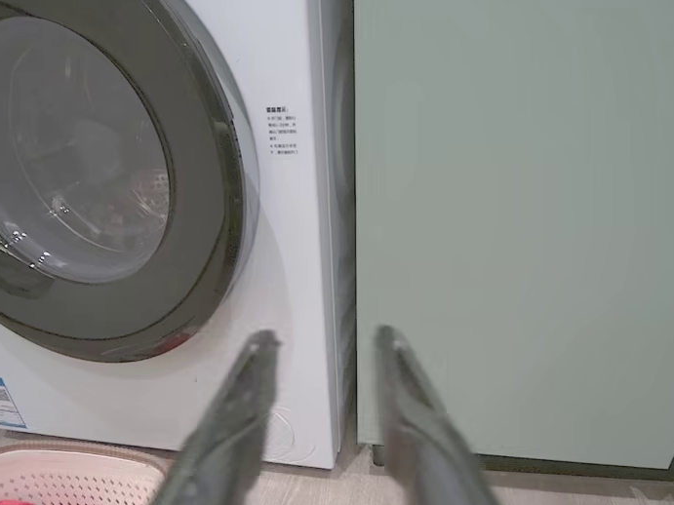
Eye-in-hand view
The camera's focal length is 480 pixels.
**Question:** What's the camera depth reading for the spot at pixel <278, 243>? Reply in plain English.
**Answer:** The distance from the camera to the spot at pixel <278, 243> is 21 in.

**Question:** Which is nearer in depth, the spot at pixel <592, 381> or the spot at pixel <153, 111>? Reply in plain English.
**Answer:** Between the spot at pixel <592, 381> and the spot at pixel <153, 111>, the lens is nearest to the spot at pixel <153, 111>.

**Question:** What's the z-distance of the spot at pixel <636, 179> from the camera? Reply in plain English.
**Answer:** The z-distance from the camera to the spot at pixel <636, 179> is 18 in.

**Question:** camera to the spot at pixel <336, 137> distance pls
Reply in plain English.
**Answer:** The z-distance from the camera to the spot at pixel <336, 137> is 19 in.

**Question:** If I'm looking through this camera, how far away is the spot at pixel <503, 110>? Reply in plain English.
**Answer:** The camera is separated from the spot at pixel <503, 110> by 18 in.

